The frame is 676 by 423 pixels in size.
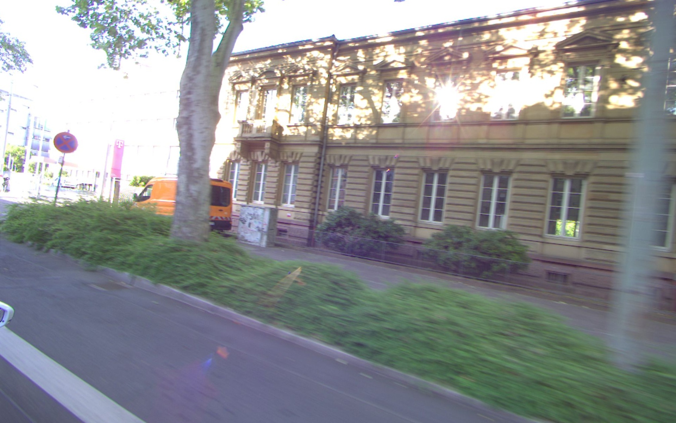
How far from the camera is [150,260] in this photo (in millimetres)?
6202

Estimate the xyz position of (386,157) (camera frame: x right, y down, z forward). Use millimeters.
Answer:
(2212, -2900, 16384)

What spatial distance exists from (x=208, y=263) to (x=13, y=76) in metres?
50.3

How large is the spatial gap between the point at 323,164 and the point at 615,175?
39.9 feet

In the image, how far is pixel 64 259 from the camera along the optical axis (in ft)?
24.6

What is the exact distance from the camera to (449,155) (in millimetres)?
15060

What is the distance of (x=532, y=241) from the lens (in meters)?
13.3

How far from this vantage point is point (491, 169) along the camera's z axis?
14.2 metres

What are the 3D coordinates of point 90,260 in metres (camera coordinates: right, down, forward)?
(-5.14, 0.79, 7.16)

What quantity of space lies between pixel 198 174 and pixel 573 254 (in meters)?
13.0

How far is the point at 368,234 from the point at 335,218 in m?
2.00

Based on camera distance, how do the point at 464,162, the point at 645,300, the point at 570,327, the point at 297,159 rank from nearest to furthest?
the point at 645,300, the point at 570,327, the point at 464,162, the point at 297,159

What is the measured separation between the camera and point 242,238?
14810 millimetres

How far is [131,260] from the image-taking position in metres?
6.36

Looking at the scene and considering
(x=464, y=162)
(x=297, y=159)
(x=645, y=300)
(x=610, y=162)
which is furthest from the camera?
(x=297, y=159)

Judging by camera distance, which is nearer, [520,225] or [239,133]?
[520,225]

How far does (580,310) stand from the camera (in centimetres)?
898

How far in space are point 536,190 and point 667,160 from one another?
11052 millimetres

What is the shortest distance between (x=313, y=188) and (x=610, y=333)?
44.2 feet

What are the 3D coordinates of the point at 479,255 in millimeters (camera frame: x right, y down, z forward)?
(4552, 1087, 11284)

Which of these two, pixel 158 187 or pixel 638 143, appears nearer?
pixel 638 143

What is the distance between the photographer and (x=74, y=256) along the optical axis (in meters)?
7.34

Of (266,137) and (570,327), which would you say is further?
(266,137)
